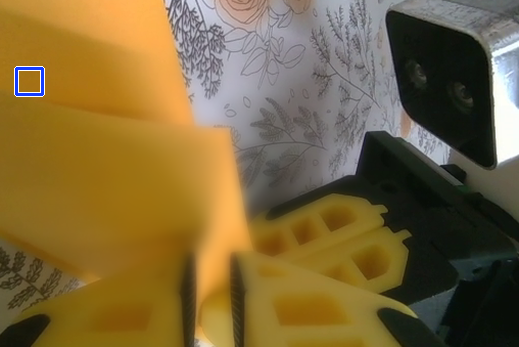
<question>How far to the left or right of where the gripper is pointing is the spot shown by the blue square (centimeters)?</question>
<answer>3.3 cm left.</answer>
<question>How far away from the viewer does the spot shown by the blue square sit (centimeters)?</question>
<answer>That's 7.0 cm.</answer>
